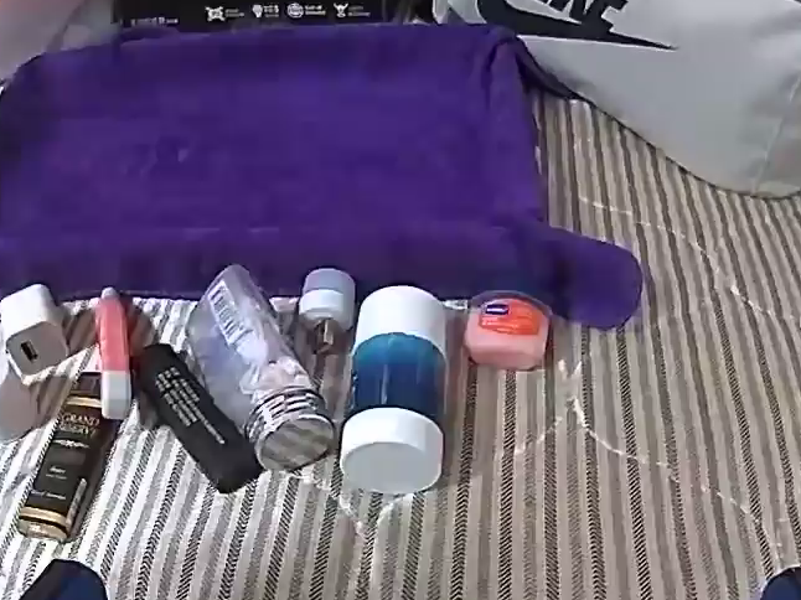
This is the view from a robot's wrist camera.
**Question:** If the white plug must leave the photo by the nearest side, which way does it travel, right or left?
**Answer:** Left

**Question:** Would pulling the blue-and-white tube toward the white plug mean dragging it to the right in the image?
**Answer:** No

